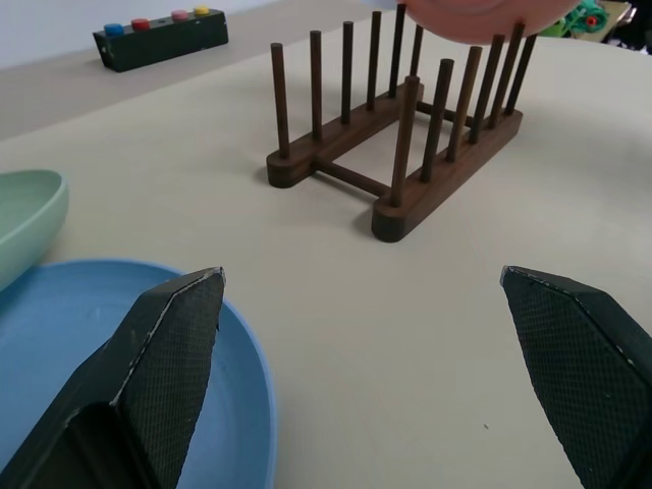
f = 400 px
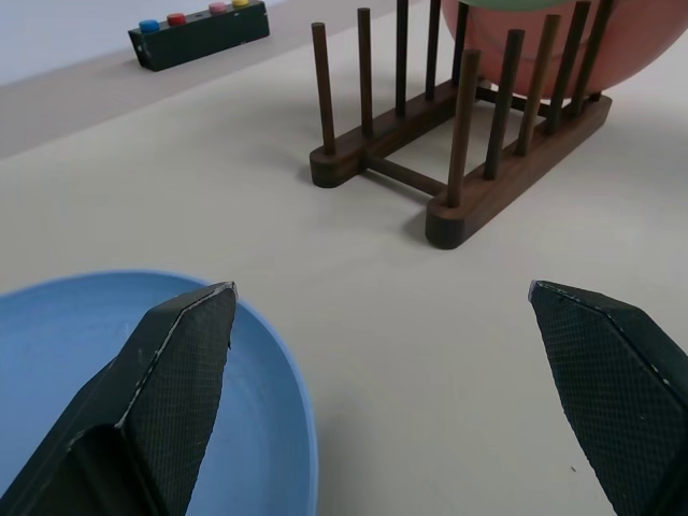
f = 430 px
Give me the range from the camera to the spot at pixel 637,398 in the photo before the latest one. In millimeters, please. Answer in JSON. {"result_mm": 60}
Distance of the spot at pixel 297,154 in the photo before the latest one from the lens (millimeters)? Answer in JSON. {"result_mm": 307}
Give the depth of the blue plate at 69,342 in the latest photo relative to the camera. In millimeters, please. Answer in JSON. {"result_mm": 186}
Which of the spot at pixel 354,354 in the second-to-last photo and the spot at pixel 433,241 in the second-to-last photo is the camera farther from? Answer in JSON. {"result": "spot at pixel 433,241 in the second-to-last photo"}
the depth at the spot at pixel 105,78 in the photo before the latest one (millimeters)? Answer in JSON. {"result_mm": 492}
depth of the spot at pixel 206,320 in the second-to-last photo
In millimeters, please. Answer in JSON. {"result_mm": 89}
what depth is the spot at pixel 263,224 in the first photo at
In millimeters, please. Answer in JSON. {"result_mm": 265}
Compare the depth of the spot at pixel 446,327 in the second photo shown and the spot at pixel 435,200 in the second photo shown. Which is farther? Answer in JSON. {"result": "spot at pixel 435,200 in the second photo shown"}
